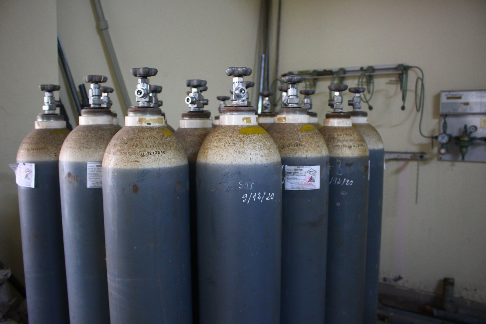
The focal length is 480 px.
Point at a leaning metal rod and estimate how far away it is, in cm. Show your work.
Position in the image: (68, 76)
Edge pixels: (57, 35), (80, 115)
Span in pixels = √((80 − 57)² + (115 − 35)²) = 83 px
Physical span ≈ 33.8 cm
Depth = focal length × physical span ÷ span in pixels = 480 × 33.8 ÷ 83 = 195.5 cm
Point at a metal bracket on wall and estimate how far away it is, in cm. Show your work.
Position in the image: (350, 71)
Edge pixels: (282, 75), (406, 65)
Span in pixels = √((406 − 282)² + (75 − 65)²) = 124 px
Physical span ≈ 73.5 cm
Depth = focal length × physical span ÷ span in pixels = 480 × 73.5 ÷ 124 = 284.5 cm
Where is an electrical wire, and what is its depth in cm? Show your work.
Position in the image: (420, 98)
Edge pixels: (417, 67), (423, 136)
Span in pixels = √((423 − 417)² + (136 − 67)²) = 69 px
Physical span ≈ 38.7 cm
Depth = focal length × physical span ÷ span in pixels = 480 × 38.7 ÷ 69 = 269.2 cm
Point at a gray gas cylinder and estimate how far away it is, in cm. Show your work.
Position in the image: (147, 217)
Edge pixels: (141, 67), (150, 322)
Span in pixels = √((150 − 141)² + (322 − 67)²) = 255 px
Physical span ≈ 65.9 cm
Depth = focal length × physical span ÷ span in pixels = 480 × 65.9 ÷ 255 = 124.0 cm
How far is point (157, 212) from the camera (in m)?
1.216
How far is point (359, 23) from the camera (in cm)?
279.5
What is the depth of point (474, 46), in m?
2.454
